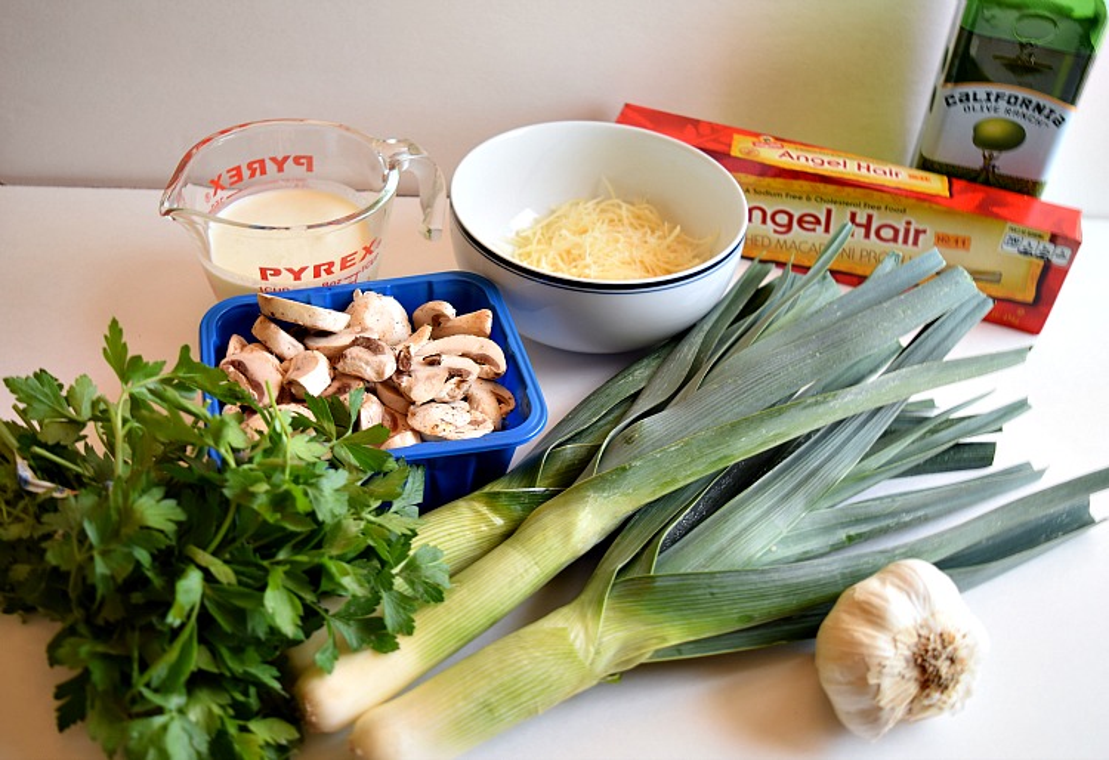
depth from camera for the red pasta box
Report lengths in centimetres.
85.4

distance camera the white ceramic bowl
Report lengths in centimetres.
86.8

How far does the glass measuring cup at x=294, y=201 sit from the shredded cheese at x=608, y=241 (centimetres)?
16.5

